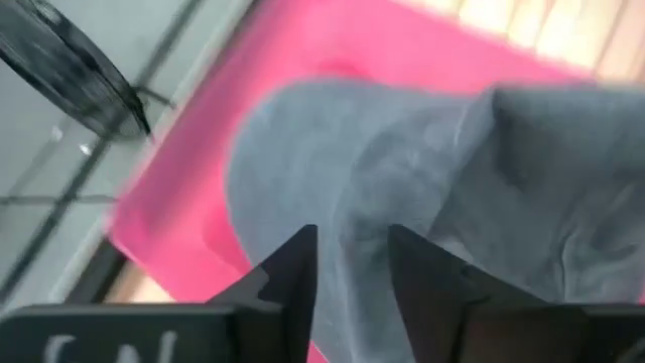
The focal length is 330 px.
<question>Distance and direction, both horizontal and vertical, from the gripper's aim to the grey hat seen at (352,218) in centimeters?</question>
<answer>Approximately 0.1 cm left and 0.7 cm up.</answer>
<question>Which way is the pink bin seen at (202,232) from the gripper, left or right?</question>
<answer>Pretty sure it's left.</answer>
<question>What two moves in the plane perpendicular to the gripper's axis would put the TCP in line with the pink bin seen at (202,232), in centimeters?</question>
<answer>You'd move 9.4 cm left and 5.1 cm down.</answer>
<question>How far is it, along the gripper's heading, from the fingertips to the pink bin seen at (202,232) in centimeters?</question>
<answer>Roughly 10.1 cm ahead of the tips.</answer>
